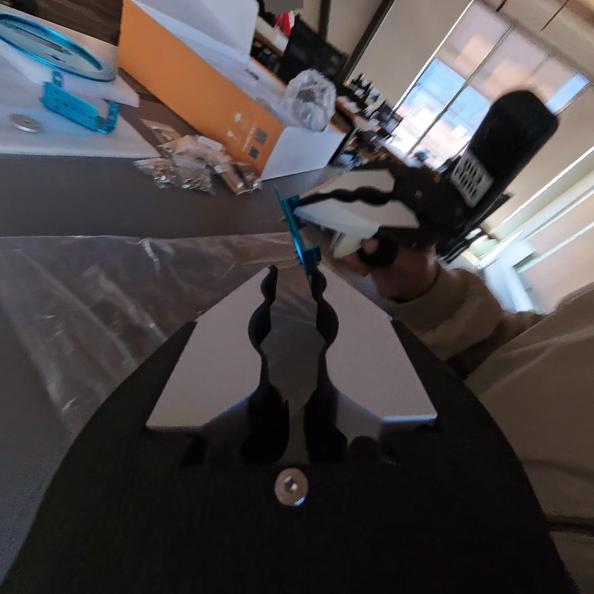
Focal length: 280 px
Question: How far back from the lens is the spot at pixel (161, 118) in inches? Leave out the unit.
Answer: 15.4

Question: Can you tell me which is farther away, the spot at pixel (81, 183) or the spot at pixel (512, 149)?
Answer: spot at pixel (81, 183)

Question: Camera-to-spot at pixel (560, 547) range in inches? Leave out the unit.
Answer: 6.2

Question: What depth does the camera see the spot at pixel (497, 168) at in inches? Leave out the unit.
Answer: 8.1

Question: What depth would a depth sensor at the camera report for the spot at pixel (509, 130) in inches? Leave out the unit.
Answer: 7.4

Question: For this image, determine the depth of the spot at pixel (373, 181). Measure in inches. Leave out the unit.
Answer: 9.0

